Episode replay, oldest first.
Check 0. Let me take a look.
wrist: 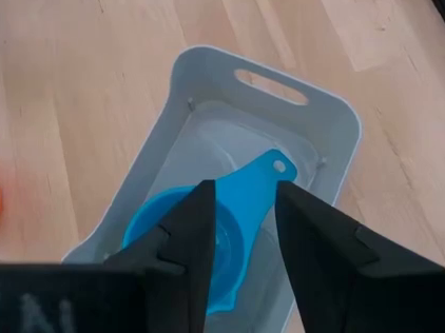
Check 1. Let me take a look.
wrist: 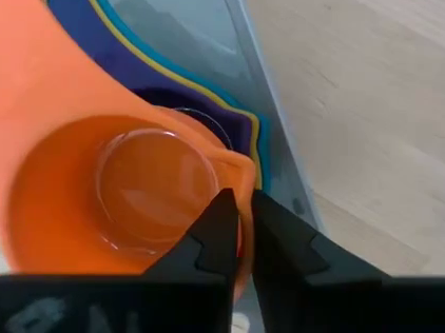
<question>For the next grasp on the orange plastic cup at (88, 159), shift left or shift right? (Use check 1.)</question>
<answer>left</answer>
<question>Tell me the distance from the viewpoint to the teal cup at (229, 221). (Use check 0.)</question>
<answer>23.7 centimeters</answer>
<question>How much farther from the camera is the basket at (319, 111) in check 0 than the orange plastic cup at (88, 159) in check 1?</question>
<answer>12.9 centimeters</answer>
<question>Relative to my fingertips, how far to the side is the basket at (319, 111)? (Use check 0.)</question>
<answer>6.9 centimeters to the right</answer>
